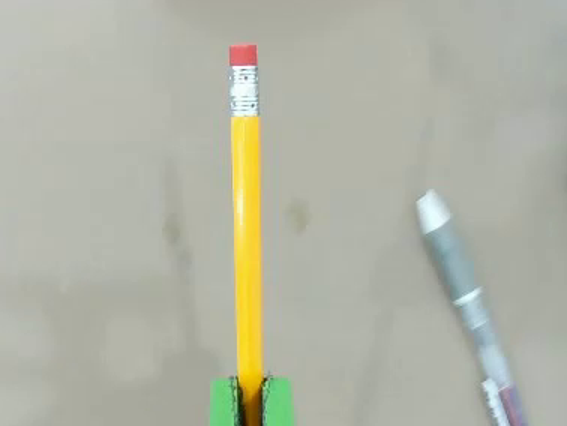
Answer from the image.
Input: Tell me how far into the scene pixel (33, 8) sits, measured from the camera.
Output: 24.4 cm.
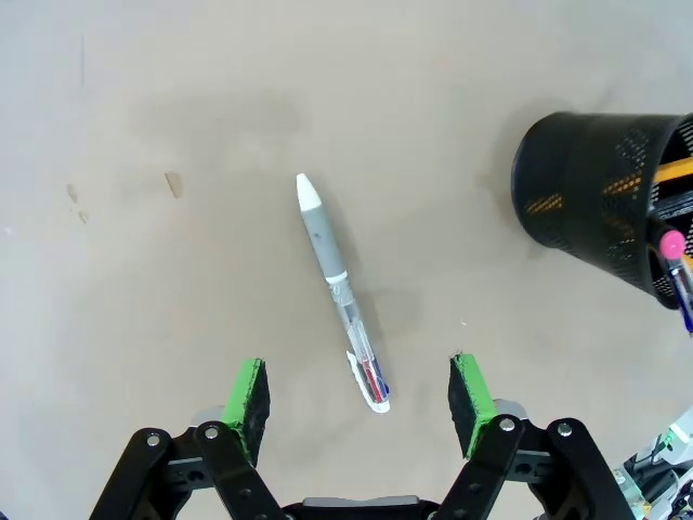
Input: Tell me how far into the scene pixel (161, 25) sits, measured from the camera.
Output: 14.6 cm.
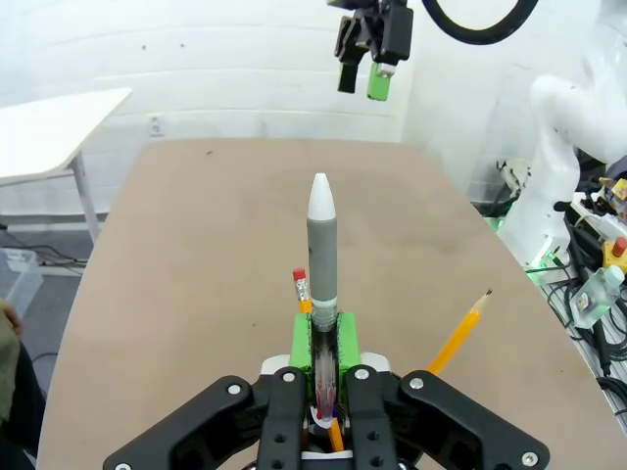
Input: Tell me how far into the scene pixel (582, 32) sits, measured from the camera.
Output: 145.1 cm.
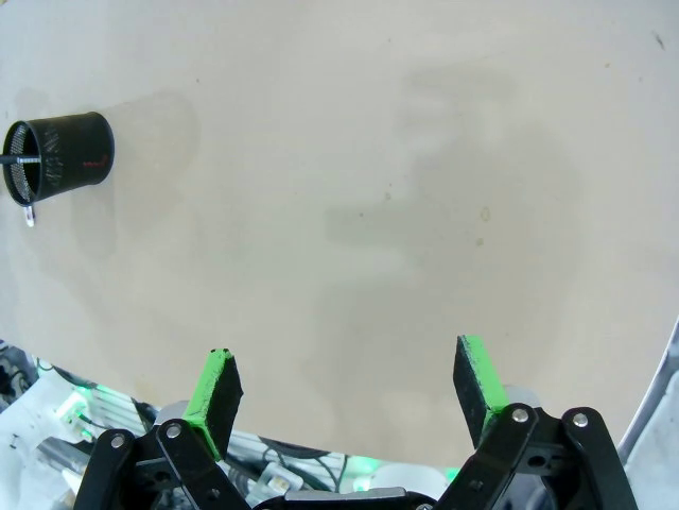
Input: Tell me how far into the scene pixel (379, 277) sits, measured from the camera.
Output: 32.4 cm.
